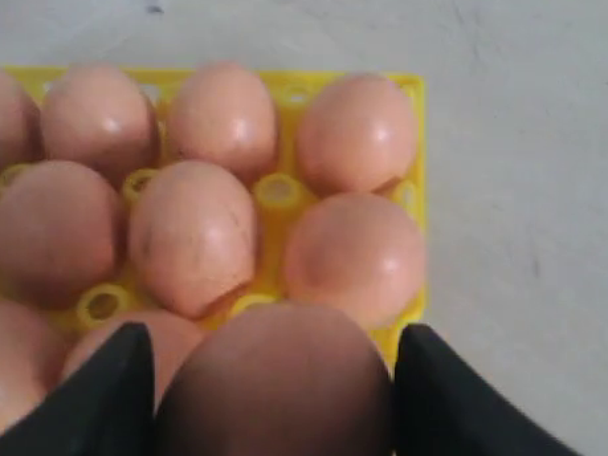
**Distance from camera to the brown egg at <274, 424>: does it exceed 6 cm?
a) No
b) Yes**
b)

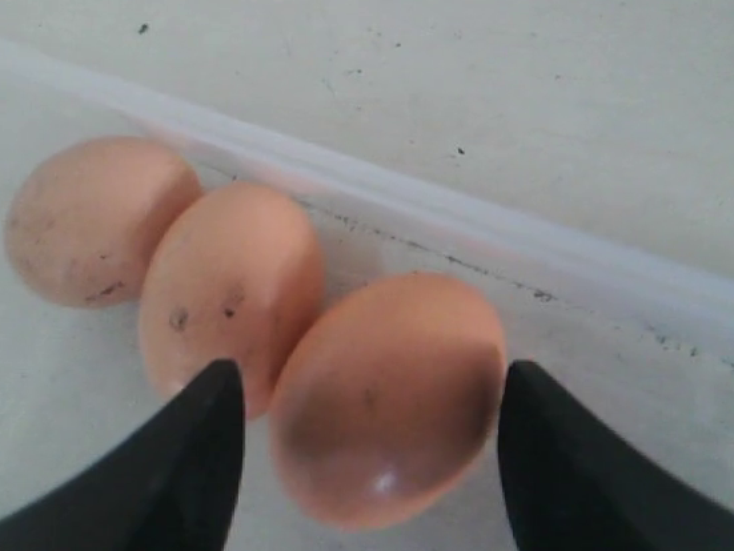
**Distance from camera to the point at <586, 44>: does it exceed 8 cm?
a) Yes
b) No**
a)

